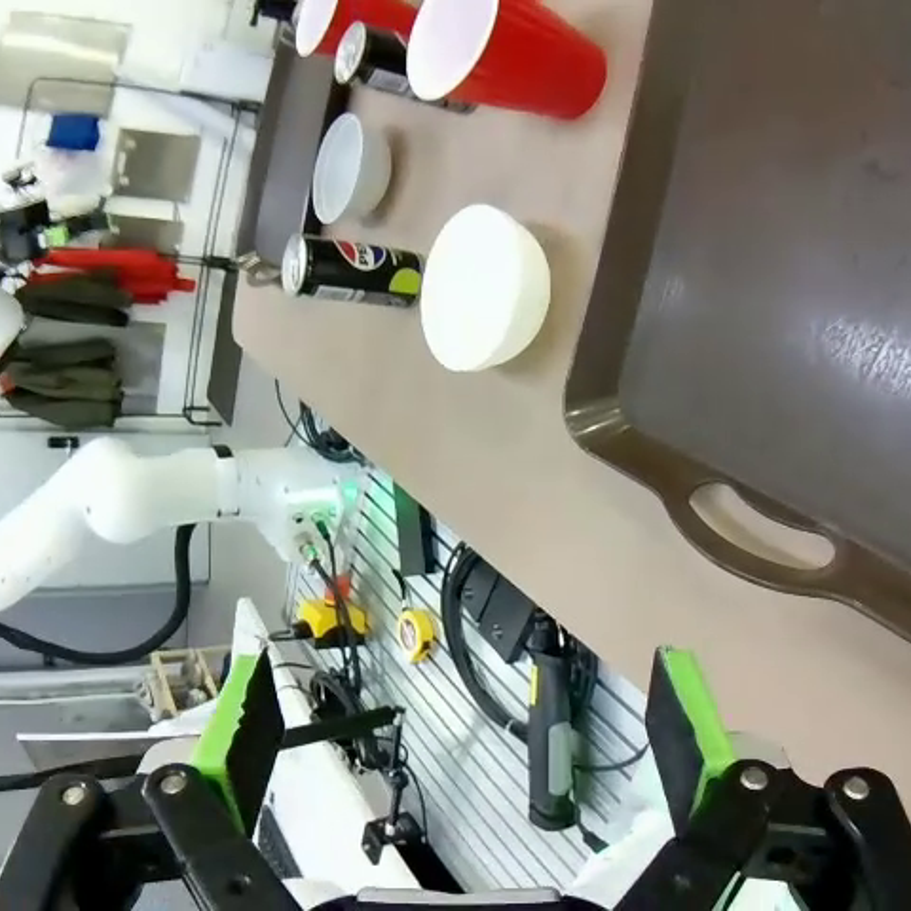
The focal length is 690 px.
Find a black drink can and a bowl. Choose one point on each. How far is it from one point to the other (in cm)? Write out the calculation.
Black drink can: at (333, 270), depth ≈ 54.2 cm
Bowl: at (353, 169), depth ≈ 63.8 cm
Offset across the image ≈ 13.6 cm
Depth offset = 63.8 − 54.2 = 9.6 cm
Total distance = √(offset across the image² + depth offset²) = √(13.6² + 9.6²) = 16.6 cm
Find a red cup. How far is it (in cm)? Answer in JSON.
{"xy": [513, 55], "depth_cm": 35.1}
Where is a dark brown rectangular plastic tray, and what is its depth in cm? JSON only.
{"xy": [817, 333], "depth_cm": 29.0}
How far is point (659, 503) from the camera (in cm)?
37.9
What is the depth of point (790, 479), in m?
0.31
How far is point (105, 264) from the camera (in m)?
3.70
